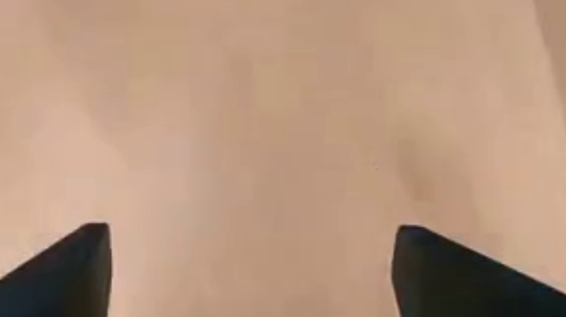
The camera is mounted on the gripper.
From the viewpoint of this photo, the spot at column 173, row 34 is 11.6in away.
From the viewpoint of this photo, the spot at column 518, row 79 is 12.6in away.
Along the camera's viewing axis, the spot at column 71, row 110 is 10.8in out.
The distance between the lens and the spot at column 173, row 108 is 11.2in.
